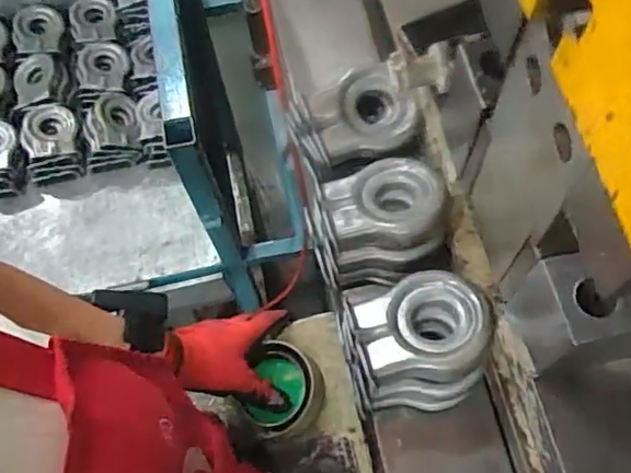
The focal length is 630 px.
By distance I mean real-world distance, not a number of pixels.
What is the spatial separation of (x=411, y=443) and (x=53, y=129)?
34.86 inches

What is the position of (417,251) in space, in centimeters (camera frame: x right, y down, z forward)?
(9.8, 1.4, 60.1)

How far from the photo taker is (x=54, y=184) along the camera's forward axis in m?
1.183

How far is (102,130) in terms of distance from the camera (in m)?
1.138

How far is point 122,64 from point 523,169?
0.862 m

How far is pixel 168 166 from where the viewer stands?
1196 millimetres

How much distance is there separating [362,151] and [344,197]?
0.067 meters

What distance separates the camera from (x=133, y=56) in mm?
1216

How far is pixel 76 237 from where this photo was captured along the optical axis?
1.114m

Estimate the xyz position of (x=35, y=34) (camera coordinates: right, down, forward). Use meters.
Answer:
(-0.547, -0.395, 1.230)

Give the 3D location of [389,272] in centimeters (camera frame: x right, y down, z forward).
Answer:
(7.3, 3.5, 62.2)

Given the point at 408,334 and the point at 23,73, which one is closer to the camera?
the point at 408,334

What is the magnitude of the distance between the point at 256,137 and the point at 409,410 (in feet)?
4.812

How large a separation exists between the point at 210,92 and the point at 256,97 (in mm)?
215

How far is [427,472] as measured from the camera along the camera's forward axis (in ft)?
1.895

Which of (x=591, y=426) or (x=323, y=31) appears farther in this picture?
(x=323, y=31)

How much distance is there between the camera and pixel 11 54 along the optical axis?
119.8 centimetres

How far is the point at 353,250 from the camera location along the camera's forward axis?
599 millimetres

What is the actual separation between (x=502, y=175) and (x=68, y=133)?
833 millimetres

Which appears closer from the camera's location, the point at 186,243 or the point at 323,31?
the point at 323,31

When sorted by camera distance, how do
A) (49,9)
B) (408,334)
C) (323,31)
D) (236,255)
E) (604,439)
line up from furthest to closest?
(49,9) → (236,255) → (323,31) → (408,334) → (604,439)

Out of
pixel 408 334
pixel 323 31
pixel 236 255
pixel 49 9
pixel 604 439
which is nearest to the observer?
pixel 604 439

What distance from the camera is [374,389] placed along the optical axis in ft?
1.765
